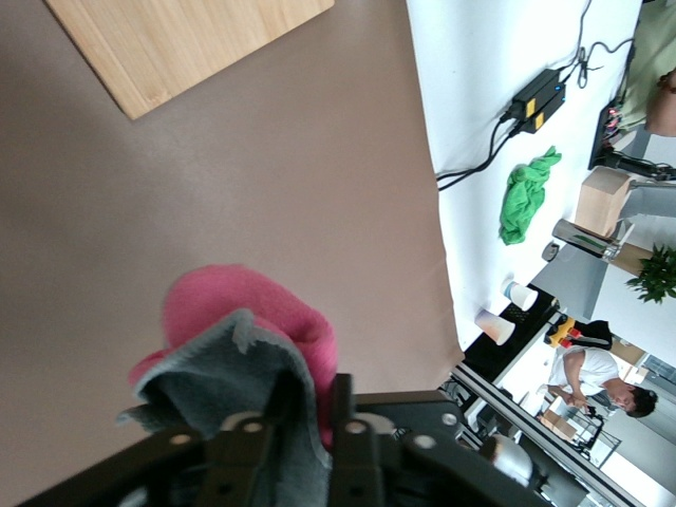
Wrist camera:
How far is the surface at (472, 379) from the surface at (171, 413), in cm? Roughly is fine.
about 114 cm

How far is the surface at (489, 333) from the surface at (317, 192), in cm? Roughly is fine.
about 76 cm

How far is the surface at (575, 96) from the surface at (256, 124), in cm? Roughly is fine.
about 81 cm

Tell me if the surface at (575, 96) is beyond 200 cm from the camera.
no

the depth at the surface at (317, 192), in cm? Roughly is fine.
about 55 cm

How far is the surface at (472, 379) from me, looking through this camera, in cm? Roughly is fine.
about 117 cm

